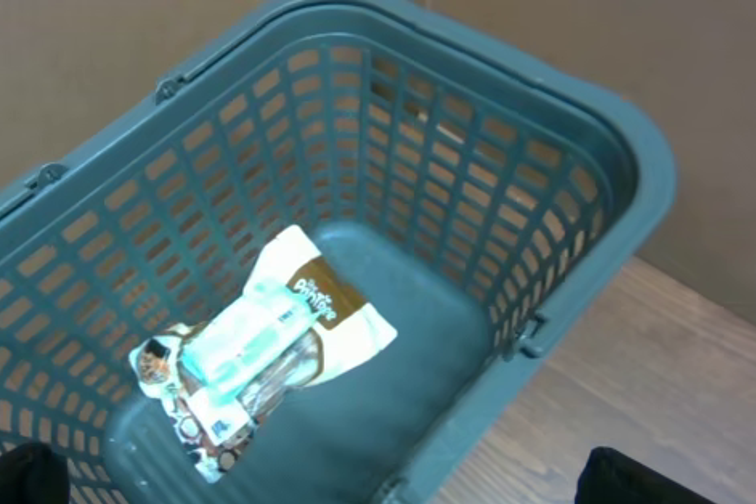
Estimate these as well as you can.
> Q: how far are the fingertips from the grey basket at pixel (x=567, y=145), in centimeters?
31.3 cm.
> Estimate the distance from the camera to the crumpled snack packet at pixel (x=254, y=345). In centimeters, please.
46.7 cm.
> hmm, the crumpled snack packet at pixel (x=254, y=345)... left of my hand or right?
Left.
